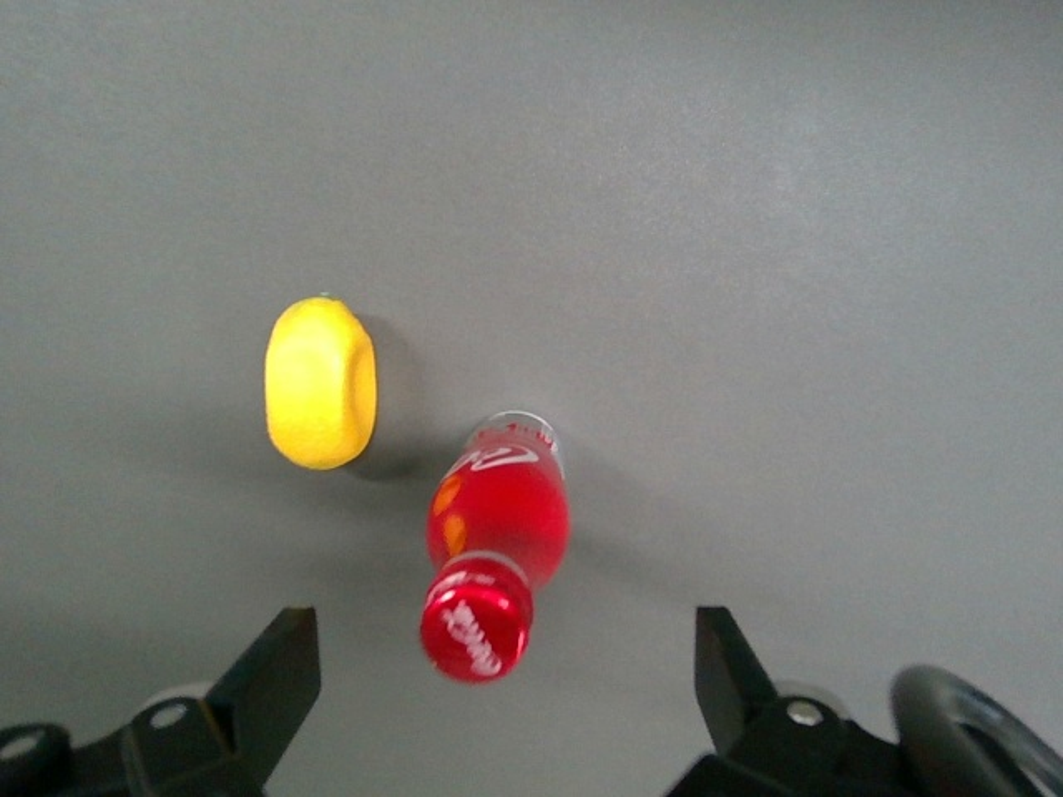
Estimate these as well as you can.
<question>If I want a cropped picture showing the bottle @ (500,505) without the lemon @ (319,352), should I cut from the left or right side?</question>
<answer>Left</answer>
<question>If the lemon @ (319,352) is towed to the left on screen, is it being pulled toward the bottle @ (500,505)?</question>
<answer>No</answer>
